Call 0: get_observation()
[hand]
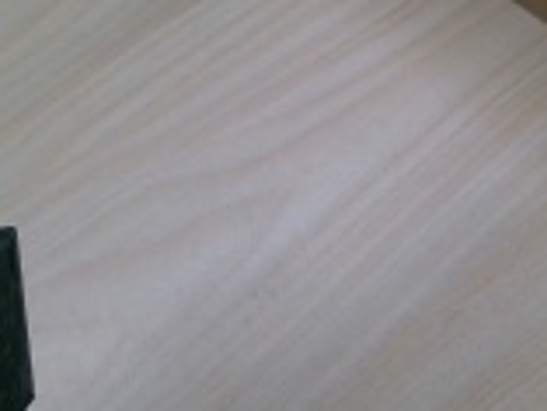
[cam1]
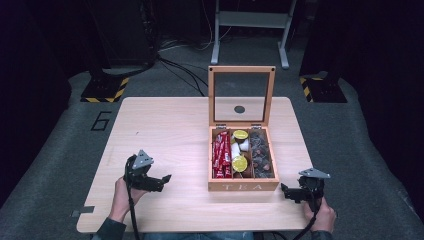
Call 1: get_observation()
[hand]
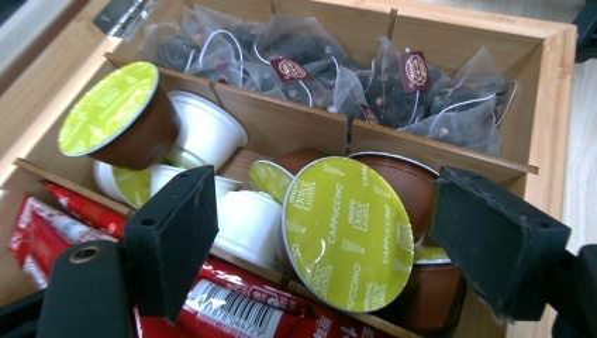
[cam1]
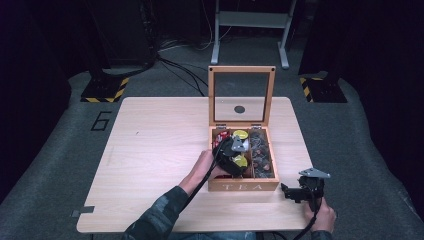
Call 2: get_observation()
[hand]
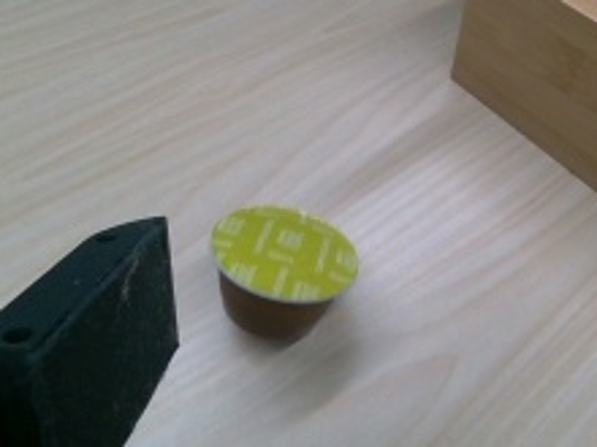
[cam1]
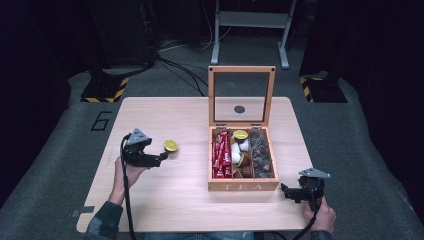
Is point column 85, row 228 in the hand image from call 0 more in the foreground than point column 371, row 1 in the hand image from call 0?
yes
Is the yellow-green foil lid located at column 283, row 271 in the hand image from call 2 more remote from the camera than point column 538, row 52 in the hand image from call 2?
no
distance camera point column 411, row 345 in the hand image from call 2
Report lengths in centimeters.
about 22.4 cm
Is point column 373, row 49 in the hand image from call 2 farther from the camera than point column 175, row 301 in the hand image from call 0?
yes
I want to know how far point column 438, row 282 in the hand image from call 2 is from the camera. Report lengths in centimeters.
about 23.9 cm
